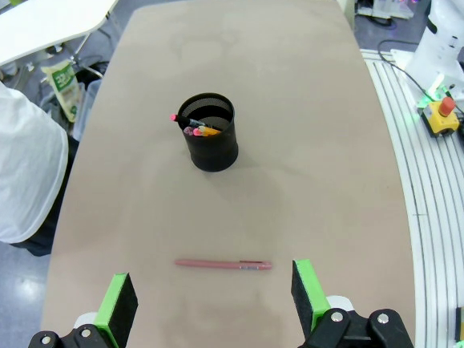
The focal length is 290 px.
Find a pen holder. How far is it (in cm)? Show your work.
Location: (213, 153)
Edges: (201, 93), (220, 170)
Apparent size = √((220 - 201)² + (170 - 93)²) = 79 px
True size ≈ 12.5 cm
Depth = focal length × true size / apparent size = 290 × 12.5 / 79 = 45.9 cm
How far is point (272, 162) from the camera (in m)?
0.469
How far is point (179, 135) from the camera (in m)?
0.518
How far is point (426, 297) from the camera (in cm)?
44.9
